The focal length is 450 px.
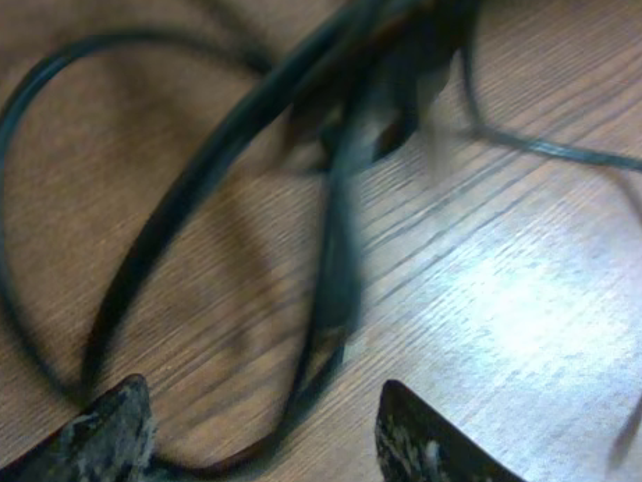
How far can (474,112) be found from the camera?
0.223 meters

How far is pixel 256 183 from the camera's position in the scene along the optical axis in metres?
0.178

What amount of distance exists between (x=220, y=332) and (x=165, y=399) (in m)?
0.031

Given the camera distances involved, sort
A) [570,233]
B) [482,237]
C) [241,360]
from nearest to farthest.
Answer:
[241,360]
[482,237]
[570,233]

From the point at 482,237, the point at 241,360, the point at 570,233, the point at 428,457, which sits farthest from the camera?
the point at 570,233

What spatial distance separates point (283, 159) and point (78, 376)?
11.1cm

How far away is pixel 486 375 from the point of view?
21.7 centimetres

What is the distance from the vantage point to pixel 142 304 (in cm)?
15.8

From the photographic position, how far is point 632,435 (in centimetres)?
25.2

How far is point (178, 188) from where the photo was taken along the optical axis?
166 mm

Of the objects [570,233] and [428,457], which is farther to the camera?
[570,233]

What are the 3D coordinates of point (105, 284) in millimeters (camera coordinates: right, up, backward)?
(-77, -16, -154)

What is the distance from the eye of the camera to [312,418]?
182 mm

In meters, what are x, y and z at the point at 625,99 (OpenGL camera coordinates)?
(0.166, 0.077, -0.264)

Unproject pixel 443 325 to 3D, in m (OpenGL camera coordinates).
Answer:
(0.054, -0.038, -0.209)

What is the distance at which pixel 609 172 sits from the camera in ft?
0.838

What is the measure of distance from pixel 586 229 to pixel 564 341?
0.059 metres

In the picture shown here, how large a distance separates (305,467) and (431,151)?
5.74 inches

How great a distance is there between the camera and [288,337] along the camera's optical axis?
0.180 metres

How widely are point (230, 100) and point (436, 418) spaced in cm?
14.1

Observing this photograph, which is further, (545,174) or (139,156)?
(545,174)

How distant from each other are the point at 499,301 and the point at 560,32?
145 millimetres

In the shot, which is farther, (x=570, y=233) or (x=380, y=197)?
(x=570, y=233)
